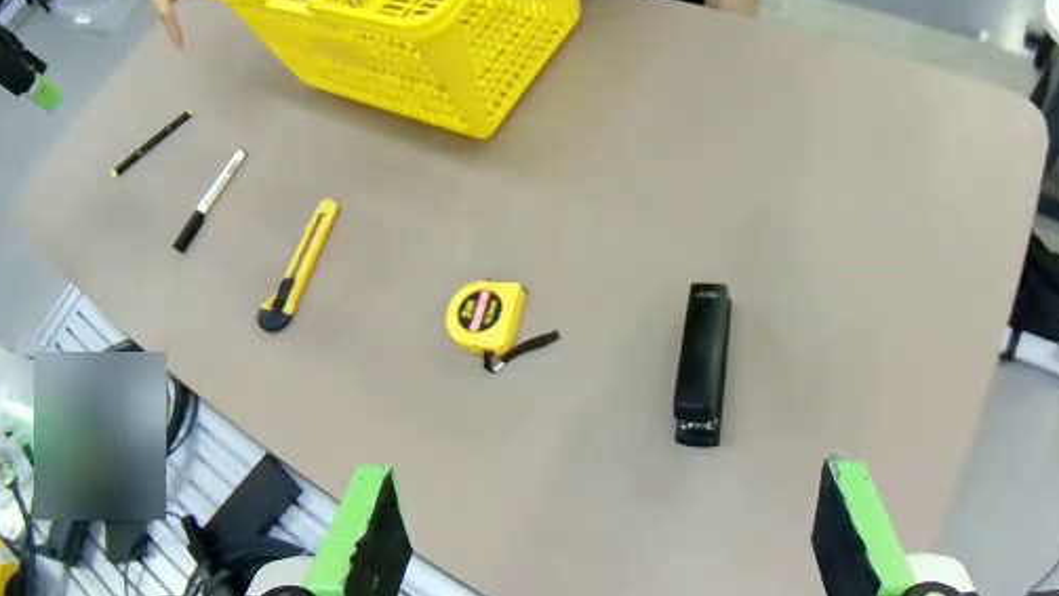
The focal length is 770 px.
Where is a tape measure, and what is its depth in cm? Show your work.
Location: (483, 316)
Edges: (468, 285), (519, 355)
Size in the image = √((519 − 468)² + (355 − 285)²) = 87 px
Real size ≈ 7.2 cm
Depth = focal length × real size ÷ size in the image = 770 × 7.2 ÷ 87 = 63.7 cm
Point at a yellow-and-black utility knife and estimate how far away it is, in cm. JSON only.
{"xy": [276, 312], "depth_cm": 66.2}
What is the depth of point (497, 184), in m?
0.705
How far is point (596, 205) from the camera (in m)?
0.670
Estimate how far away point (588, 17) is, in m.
0.802
